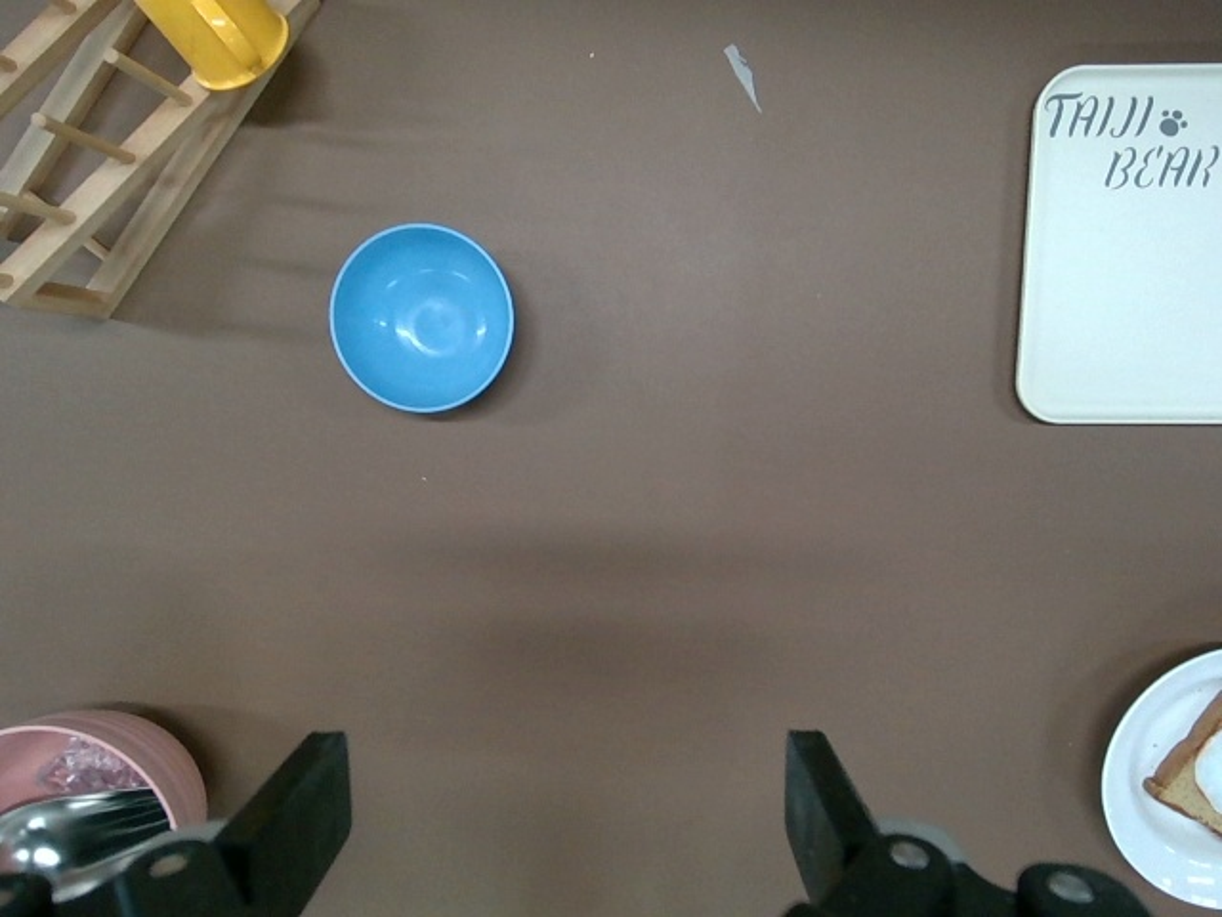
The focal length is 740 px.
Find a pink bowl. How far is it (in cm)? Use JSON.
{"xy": [31, 744], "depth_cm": 59.0}
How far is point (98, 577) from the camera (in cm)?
61.9
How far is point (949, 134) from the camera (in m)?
0.56
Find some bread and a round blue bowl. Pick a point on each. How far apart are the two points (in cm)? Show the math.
Bread: at (1173, 784), depth ≈ 58.9 cm
Round blue bowl: at (422, 304), depth ≈ 57.0 cm
Offset across the image ≈ 70.7 cm
Depth offset = 58.9 − 57.0 = 1.9 cm
Distance = √(offset across the image² + depth offset²) = √(70.7² + 1.9²) = 70.7 cm
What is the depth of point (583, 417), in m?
0.59
